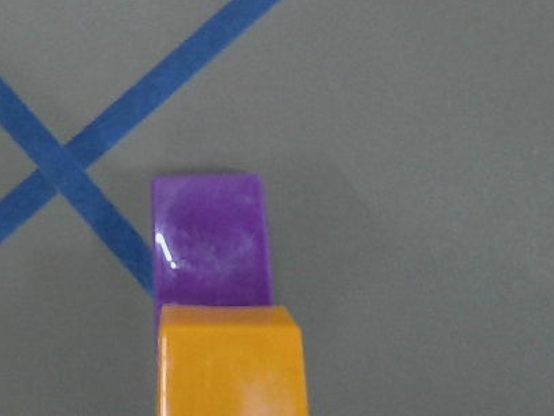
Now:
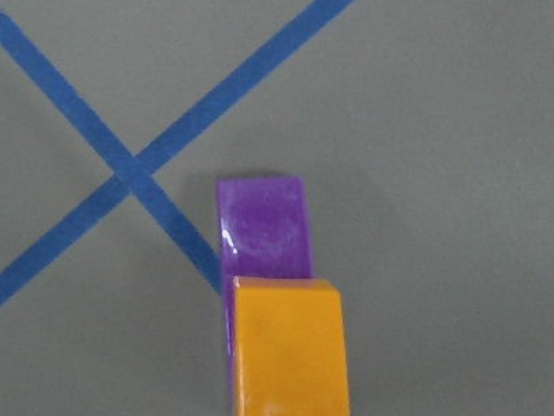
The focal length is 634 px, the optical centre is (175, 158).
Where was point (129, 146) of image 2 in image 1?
[56, 132]
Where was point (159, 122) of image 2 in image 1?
[95, 103]
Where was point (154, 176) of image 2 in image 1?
[88, 171]
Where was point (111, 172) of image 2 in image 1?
[34, 166]
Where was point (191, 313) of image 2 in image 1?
[135, 345]
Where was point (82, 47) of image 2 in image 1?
out of view
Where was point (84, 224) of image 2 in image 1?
out of view
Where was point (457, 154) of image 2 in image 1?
[463, 141]
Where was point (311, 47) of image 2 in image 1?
[284, 9]
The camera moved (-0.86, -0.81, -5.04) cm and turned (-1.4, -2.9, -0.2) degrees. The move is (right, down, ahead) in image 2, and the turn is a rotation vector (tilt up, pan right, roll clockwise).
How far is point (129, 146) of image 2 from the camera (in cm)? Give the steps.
In image 1: (56, 132)
Lens distortion: small
Without the rotation = (56, 132) rotated by (1.4, 2.9, 0.2) degrees = (89, 116)
Shift in x = 89 - 129 = -40 px
Pixels from centre = 89 - 175 = -86 px
Depth = (focal length * move right - pixels from centre * move ahead) / shift = (634 * (-0.86) - (-86) * (-5.04)) / (-40) = (-545.24 - 433.44) / (-40) = -978.68 / (-40) = 24.5 cm
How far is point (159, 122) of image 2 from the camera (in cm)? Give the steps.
In image 1: (95, 103)
Lens distortion: small
Without the rotation = (95, 103) rotated by (1.4, 2.9, 0.2) degrees = (127, 87)
Shift in y = 87 - 122 = -35 px
Pixels from centre = 87 - 158 = -71 px
Depth = (focal length * move down - pixels from centre * move ahead) / shift = (634 * (-0.81) - (-71) * (-5.04)) / (-35) = (-513.54 - 357.84) / (-35) = -871.38 / (-35) = 24.9 cm
